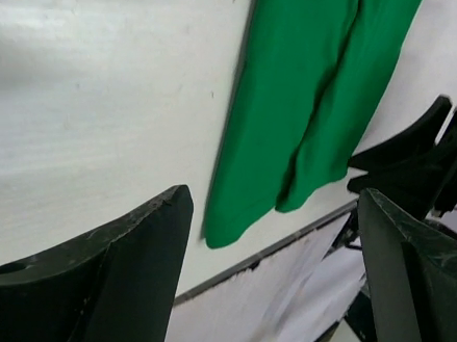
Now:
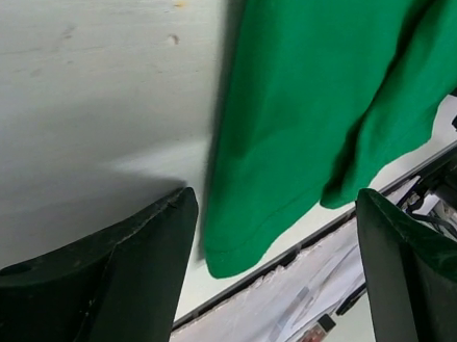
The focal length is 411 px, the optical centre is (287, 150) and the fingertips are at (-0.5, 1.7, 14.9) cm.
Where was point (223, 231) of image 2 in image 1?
[219, 211]
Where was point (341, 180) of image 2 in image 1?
[288, 191]
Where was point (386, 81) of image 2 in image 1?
[309, 125]
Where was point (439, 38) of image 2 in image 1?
[335, 104]
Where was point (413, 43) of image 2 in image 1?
[321, 104]
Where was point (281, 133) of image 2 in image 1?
[251, 150]
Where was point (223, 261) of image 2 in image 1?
[217, 234]
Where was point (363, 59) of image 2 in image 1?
[294, 112]
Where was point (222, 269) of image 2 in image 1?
[216, 240]
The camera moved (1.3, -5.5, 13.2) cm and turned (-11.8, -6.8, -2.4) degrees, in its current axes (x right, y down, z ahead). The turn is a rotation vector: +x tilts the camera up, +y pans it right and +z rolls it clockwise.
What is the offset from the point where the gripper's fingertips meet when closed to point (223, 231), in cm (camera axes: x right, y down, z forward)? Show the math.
Match in image 1: (219, 211)
Lens distortion: small
With the camera's turn undone = (219, 211) rotated by (11.8, 6.8, 2.4) degrees = (268, 124)
Parallax in y = 124 − 231 = -107 px
Pixels from centre = 124 − 150 = -26 px
Depth = (focal length × move down − pixels from centre × move ahead) ÷ parallax = (411 × (-5.5) − (-26) × 13.2) ÷ (-107) = (-2260.5 − (-343.2)) ÷ (-107) = -1917.3 ÷ (-107) = 17.9 cm
Right of the camera = (x − centre x) × depth ÷ focal length = (223 − 287) × 17.9 ÷ 411 = -2.8 cm
Down from the camera = (y − centre y) × depth ÷ focal length = (231 − 150) × 17.9 ÷ 411 = 3.5 cm
Offset = (right, down, depth) − fingertips = (-2.8, 3.5, 17.9) − (-0.5, 1.7, 14.9) = (-2.3, 1.8, 3.0) cm
Between the fingers? no
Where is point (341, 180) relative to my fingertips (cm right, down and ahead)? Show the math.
Match in image 1: (288, 191)
Lens distortion: small
With the camera's turn undone = (288, 191) rotated by (11.8, 6.8, 2.4) degrees = (337, 107)
Parallax in y = 107 − 180 = -73 px
Pixels from centre = 107 − 150 = -43 px
Depth = (focal length × move down − pixels from centre × move ahead) ÷ parallax = (411 × (-5.5) − (-43) × 13.2) ÷ (-73) = (-2260.5 − (-567.6)) ÷ (-73) = -1692.9 ÷ (-73) = 23.2 cm
Right of the camera = (x − centre x) × depth ÷ focal length = (341 − 287) × 23.2 ÷ 411 = 3.0 cm
Down from the camera = (y − centre y) × depth ÷ focal length = (180 − 150) × 23.2 ÷ 411 = 1.7 cm
Offset = (right, down, depth) − fingertips = (3.0, 1.7, 23.2) − (-0.5, 1.7, 14.9) = (3.5, 0.0, 8.3) cm
Between the fingers? no
